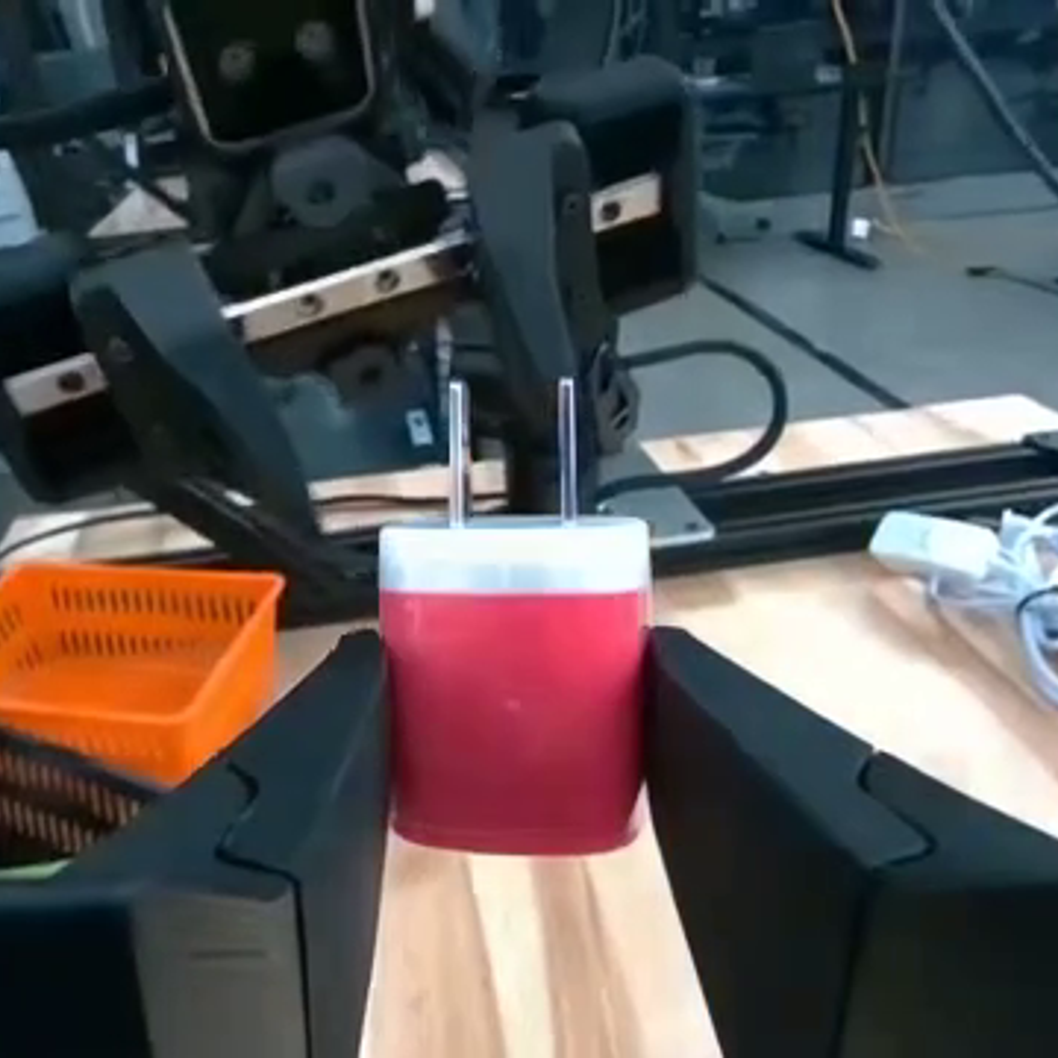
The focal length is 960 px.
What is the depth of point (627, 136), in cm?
23.3
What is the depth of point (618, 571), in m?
0.097
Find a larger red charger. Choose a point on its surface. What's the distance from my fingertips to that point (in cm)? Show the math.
Where the fingertips would meet: at (538, 686), depth ≈ 10.9 cm
Larger red charger: at (512, 592), depth ≈ 9.7 cm
Forward = object depth - fingertip depth = 9.7 - 10.9 = -1.2 cm
Right of the fingertips ≈ -0.4 cm
Down from the fingertips ≈ -1.2 cm
Total distance = sqrt(forward^2 + right^2 + down^2) = sqrt((-1.2)^2 + (-0.4)^2 + (-1.2)^2) = 1.7 cm
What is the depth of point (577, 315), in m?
0.237
